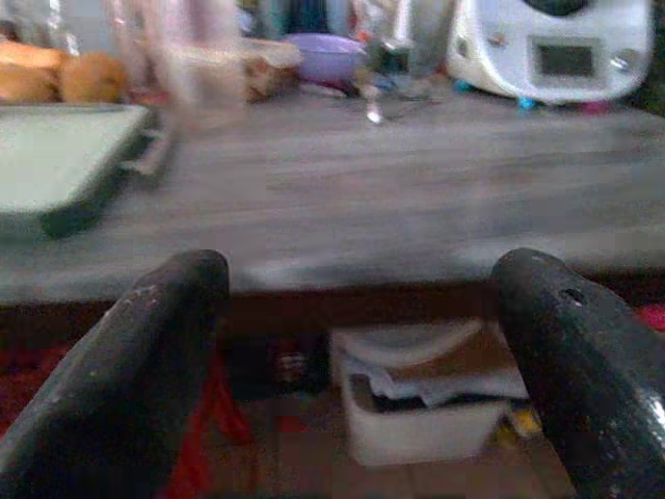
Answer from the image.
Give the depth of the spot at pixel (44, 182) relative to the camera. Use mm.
Approximately 301 millimetres

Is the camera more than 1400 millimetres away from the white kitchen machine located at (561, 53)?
No

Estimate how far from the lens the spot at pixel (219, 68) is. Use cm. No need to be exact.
Approximately 49 centimetres

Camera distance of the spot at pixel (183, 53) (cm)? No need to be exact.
Approximately 46 centimetres

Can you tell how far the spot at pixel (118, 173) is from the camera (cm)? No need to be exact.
Approximately 36 centimetres

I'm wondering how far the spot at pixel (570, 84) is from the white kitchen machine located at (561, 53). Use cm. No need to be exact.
Approximately 5 centimetres

